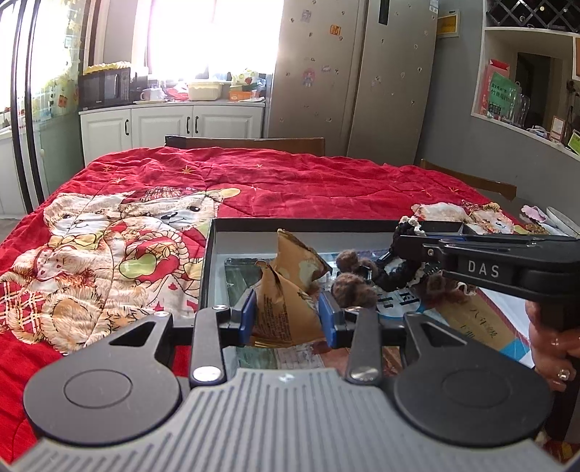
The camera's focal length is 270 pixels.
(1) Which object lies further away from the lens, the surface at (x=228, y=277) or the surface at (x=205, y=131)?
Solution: the surface at (x=205, y=131)
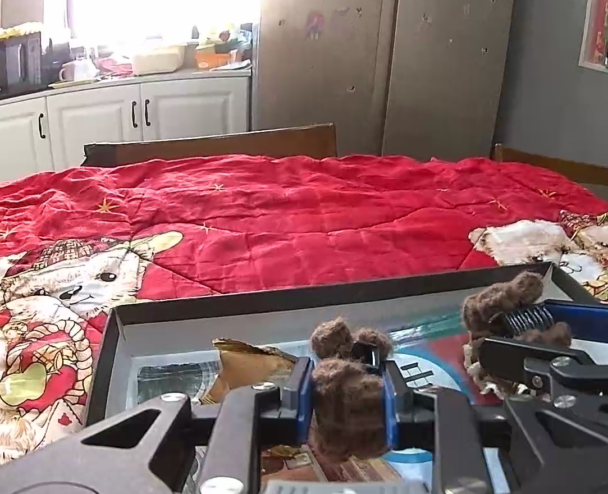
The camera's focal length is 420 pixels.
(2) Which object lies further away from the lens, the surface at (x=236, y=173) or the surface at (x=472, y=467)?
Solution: the surface at (x=236, y=173)
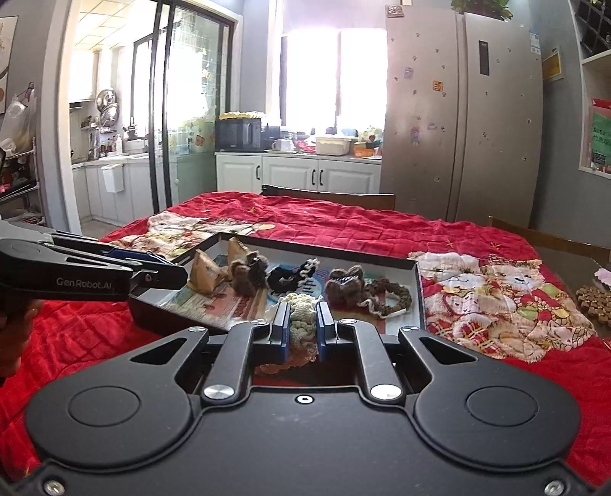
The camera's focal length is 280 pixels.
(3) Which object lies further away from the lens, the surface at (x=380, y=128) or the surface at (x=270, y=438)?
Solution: the surface at (x=380, y=128)
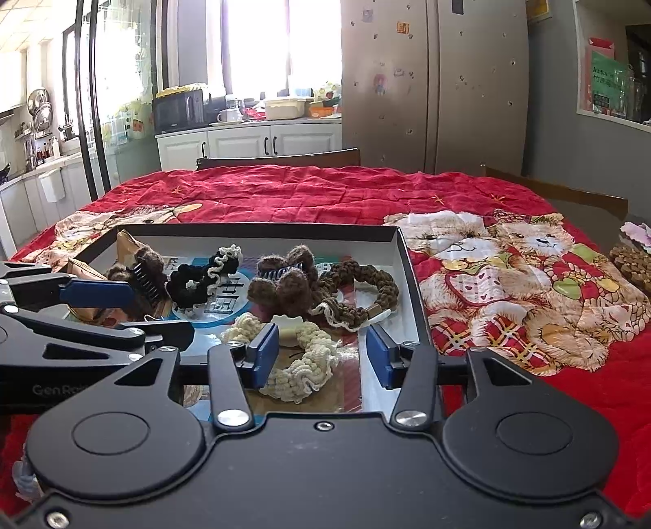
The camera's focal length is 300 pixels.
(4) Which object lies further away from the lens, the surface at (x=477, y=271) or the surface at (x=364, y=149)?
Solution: the surface at (x=364, y=149)
